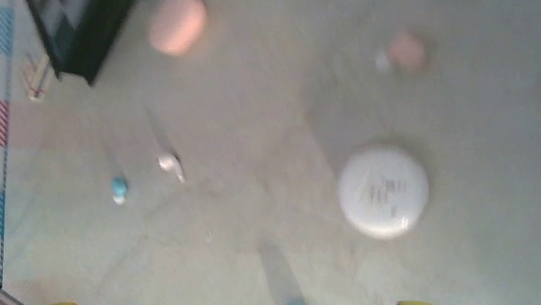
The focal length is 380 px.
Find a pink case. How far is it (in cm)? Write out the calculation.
Pixel: (177, 20)
Opposite edges: (156, 11), (201, 33)
Size in the image = √((201 - 156)² + (33 - 11)²) = 50 px
Real size ≈ 4.5 cm
Depth = focal length × real size / size in the image = 380 × 4.5 / 50 = 34.2 cm
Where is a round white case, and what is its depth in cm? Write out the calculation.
Pixel: (383, 191)
Opposite edges: (337, 192), (428, 192)
Size in the image = 428 - 337 = 91 px
Real size ≈ 4.9 cm
Depth = focal length × real size / size in the image = 380 × 4.9 / 91 = 20.5 cm
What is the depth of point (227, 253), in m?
0.30
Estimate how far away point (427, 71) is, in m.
0.21
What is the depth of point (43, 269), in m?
0.55
